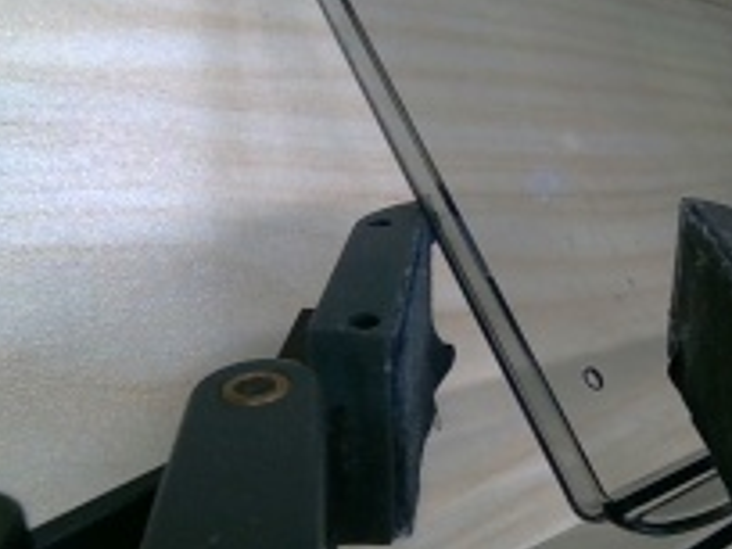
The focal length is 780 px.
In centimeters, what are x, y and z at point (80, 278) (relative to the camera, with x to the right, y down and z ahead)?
(-3.3, 0.0, 10.1)

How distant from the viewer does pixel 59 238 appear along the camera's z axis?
3.98 inches

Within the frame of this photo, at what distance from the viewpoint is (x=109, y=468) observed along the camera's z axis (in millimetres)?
97

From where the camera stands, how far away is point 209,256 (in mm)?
111

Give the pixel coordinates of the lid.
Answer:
(590,145)

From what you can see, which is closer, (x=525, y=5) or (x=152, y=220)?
(x=152, y=220)

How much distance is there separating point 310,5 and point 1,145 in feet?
0.182

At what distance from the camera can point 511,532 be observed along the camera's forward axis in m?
0.126

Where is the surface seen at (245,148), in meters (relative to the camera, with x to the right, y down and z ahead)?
(-0.017, -0.018, 0.119)

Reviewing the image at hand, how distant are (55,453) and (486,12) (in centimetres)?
11.4

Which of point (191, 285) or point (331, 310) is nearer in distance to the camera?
point (331, 310)

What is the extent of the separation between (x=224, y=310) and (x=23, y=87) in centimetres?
3.6

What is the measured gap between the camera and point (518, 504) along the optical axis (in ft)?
0.422

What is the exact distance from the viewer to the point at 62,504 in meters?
0.093

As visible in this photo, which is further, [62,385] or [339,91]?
[339,91]

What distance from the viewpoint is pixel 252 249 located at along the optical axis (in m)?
0.115

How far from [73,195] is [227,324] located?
2.5 cm

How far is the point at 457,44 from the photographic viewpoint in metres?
0.150
